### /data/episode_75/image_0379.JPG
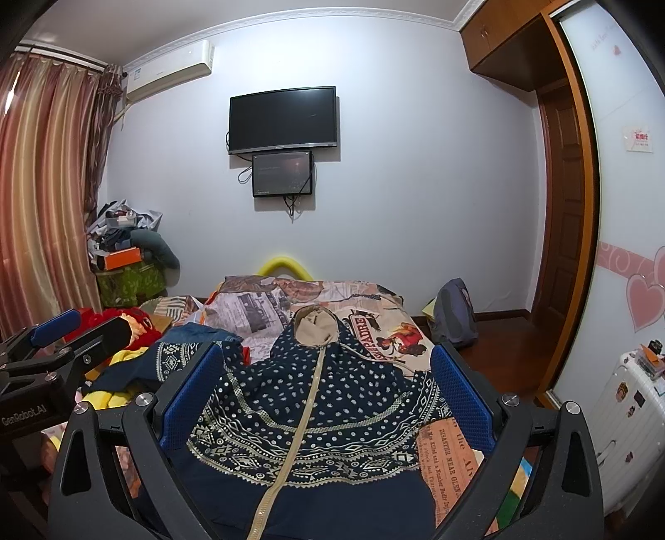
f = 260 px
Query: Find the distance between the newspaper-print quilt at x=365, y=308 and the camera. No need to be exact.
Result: 0.9 m
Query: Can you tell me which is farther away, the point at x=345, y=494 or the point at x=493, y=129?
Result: the point at x=493, y=129
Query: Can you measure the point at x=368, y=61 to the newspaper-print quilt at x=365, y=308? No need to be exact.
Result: 1.7 m
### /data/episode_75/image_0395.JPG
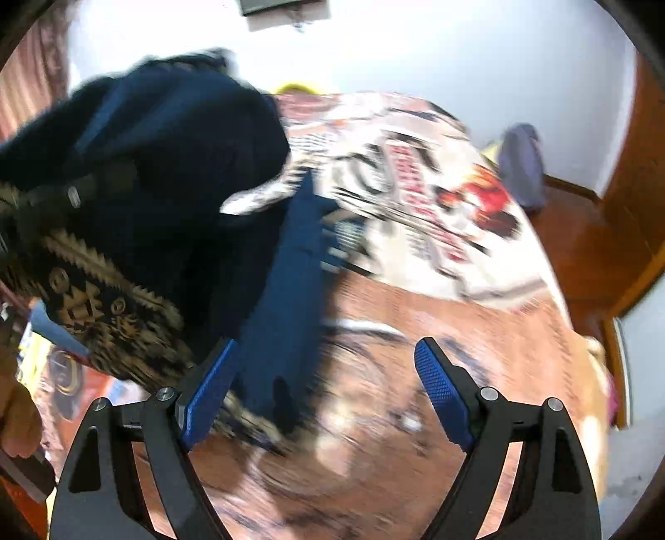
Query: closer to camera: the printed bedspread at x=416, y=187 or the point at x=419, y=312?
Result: the point at x=419, y=312
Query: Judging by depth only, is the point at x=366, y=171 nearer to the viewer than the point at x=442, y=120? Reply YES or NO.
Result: YES
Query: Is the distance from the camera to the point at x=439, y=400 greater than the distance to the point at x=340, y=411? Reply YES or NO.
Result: NO
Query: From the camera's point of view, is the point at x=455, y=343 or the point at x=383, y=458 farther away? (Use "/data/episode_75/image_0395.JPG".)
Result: the point at x=455, y=343
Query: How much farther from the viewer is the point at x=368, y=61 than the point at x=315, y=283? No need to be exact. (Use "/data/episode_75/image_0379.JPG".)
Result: 0.2 m
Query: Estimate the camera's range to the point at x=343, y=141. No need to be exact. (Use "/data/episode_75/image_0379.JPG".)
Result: 1.5 m
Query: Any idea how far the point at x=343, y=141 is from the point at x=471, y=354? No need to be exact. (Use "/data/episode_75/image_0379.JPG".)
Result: 1.6 m
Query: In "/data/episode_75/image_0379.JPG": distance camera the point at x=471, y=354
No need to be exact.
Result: 1.4 m
